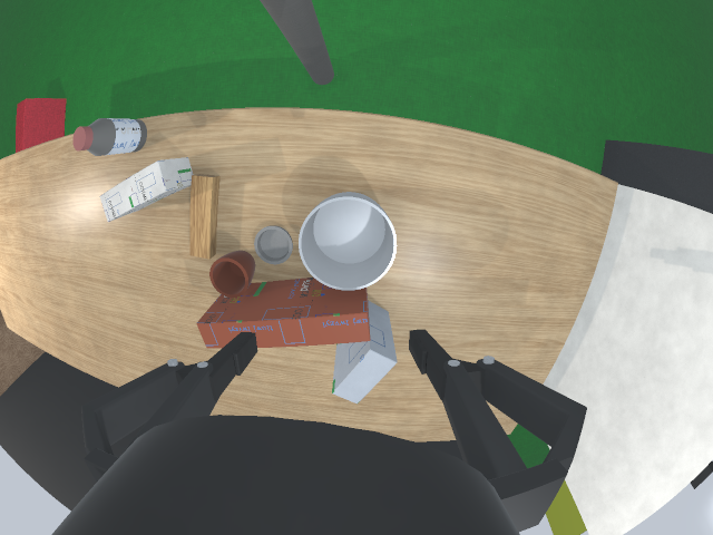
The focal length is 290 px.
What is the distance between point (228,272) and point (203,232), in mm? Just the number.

67

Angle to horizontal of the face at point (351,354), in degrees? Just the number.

90

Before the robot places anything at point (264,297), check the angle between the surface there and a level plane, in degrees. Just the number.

90

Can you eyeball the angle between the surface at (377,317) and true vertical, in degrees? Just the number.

0

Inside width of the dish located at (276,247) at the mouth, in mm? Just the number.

44

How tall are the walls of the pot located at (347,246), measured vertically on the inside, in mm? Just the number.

65

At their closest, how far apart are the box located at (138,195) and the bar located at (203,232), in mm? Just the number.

5

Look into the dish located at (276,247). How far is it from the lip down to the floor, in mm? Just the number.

9

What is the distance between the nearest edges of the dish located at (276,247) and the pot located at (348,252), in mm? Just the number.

26

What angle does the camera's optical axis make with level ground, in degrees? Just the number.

68

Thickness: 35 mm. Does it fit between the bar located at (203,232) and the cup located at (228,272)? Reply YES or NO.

NO.

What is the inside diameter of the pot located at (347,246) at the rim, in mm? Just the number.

97

